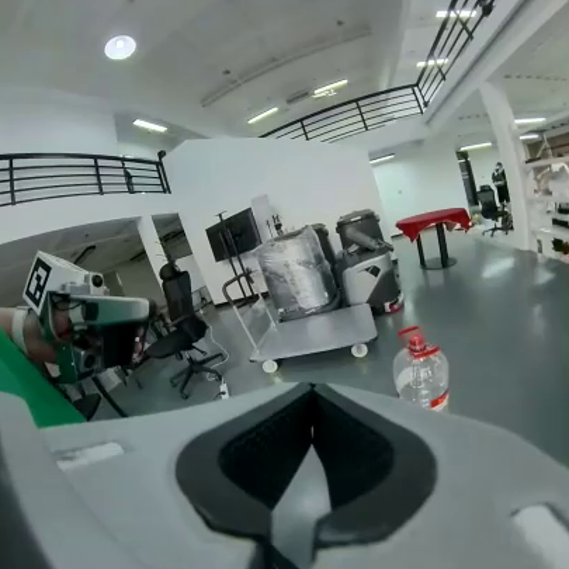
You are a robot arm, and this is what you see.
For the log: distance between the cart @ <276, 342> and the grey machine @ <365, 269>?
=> About 1.09 meters.
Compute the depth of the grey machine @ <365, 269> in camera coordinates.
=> About 2.01 meters.
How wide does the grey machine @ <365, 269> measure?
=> About 0.56 meters.
